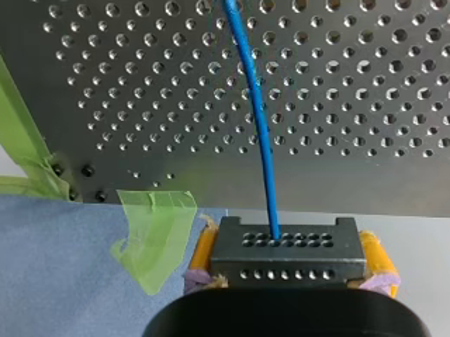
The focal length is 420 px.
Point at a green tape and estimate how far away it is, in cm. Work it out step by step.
Pixel: (159, 212)
Endpoints: (146, 291), (158, 192)
Size in the image = √((158 − 146)² + (291 − 192)²) = 100 px
True size ≈ 8.7 cm
Distance = focal length × true size / size in the image = 420 × 8.7 / 100 = 36.5 cm
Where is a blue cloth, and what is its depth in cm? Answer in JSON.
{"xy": [61, 291], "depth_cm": 52.5}
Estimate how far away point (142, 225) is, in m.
0.404
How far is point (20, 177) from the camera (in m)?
0.399
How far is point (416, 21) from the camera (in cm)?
25.3
